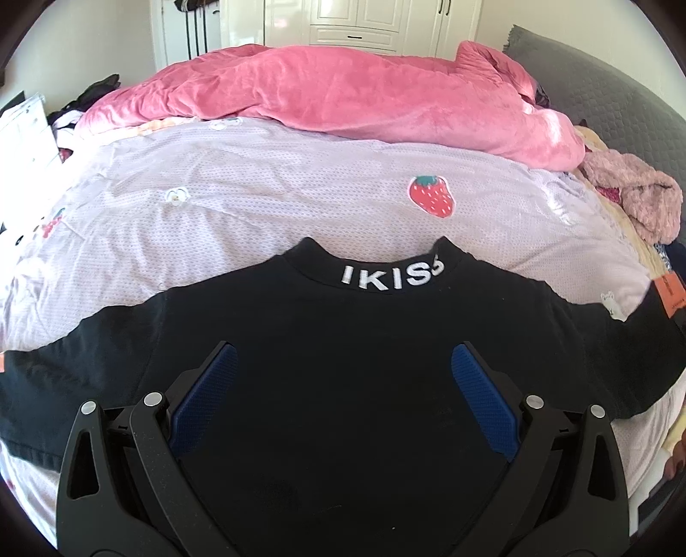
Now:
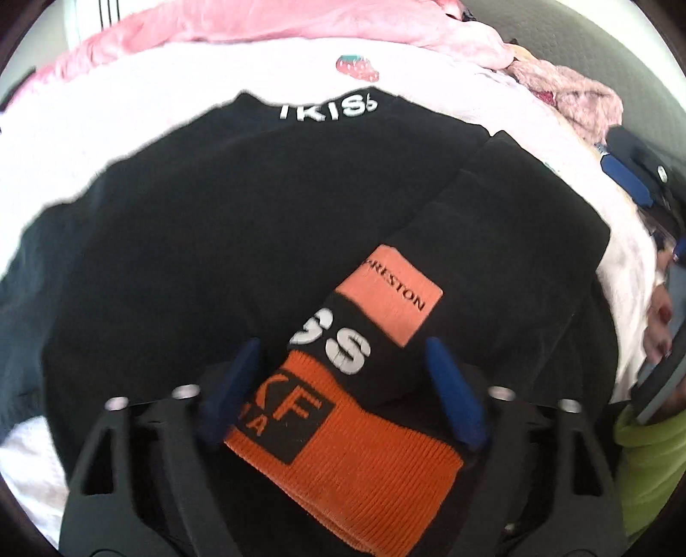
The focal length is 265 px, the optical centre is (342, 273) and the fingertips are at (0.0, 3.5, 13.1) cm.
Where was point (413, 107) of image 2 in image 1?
[479, 267]
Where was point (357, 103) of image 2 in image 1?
[422, 271]
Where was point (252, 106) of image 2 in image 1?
[315, 262]
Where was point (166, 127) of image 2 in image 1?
[227, 260]
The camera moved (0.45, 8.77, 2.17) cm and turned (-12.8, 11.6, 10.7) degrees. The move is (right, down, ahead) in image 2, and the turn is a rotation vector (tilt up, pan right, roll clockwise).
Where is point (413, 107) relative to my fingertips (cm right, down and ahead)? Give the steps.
In image 1: (479, 267)
Lens distortion: too large to triangulate
Depth by eye ~ 21.5 cm
Right of the camera ~ 7.0 cm
Down from the camera ~ -16.2 cm
Offset = (right, down, depth) - fingertips = (7.0, -16.2, 21.5) - (0.0, 3.5, 13.1) = (7.0, -19.7, 8.4) cm
Between the fingers? no
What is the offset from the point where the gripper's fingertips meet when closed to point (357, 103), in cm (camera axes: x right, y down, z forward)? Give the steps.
In image 1: (422, 271)
Lens distortion: too large to triangulate
Depth by eye ~ 19.4 cm
Right of the camera ~ 1.3 cm
Down from the camera ~ -14.7 cm
Offset = (right, down, depth) - fingertips = (1.3, -14.7, 19.4) - (0.0, 3.5, 13.1) = (1.3, -18.2, 6.3) cm
Between the fingers? no
